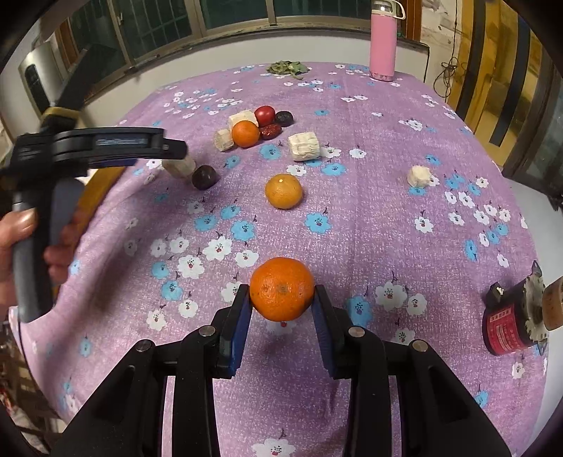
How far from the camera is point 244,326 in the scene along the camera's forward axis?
0.093m

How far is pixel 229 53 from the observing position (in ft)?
2.998

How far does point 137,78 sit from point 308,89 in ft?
4.930

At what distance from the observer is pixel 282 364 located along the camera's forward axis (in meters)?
0.123

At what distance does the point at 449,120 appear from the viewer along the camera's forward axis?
0.877 feet

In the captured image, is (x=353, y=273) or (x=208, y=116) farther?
(x=208, y=116)

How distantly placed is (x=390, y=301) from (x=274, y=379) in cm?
9.8

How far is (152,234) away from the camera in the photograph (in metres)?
0.194

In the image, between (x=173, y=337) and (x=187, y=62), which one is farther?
(x=187, y=62)

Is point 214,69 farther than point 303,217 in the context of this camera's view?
Yes

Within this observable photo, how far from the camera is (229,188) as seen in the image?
0.707 ft

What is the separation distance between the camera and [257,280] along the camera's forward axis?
108 mm

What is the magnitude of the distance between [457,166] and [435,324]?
0.715 feet

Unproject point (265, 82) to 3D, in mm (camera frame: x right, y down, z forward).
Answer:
(-33, -350, 406)

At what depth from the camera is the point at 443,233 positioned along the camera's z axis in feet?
0.526

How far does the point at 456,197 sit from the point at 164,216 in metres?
0.323

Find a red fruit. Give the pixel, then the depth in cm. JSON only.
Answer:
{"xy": [265, 114], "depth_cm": 25.9}

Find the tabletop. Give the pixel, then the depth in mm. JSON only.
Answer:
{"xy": [387, 218], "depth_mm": 177}

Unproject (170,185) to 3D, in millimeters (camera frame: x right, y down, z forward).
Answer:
(-133, -60, 233)
